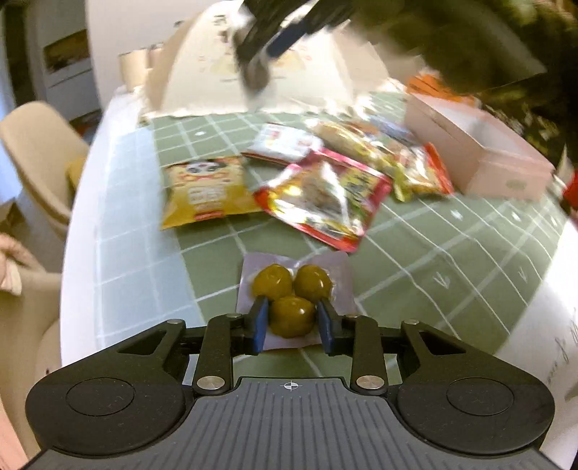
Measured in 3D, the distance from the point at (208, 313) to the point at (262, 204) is 104 millimetres.
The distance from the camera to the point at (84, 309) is 162 millimetres.
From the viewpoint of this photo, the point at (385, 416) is 47 millimetres away.
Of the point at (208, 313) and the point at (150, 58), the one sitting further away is the point at (150, 58).
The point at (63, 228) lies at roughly 608 millimetres from the camera.
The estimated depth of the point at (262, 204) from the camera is 229 millimetres.
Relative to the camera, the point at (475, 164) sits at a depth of 254 millimetres.
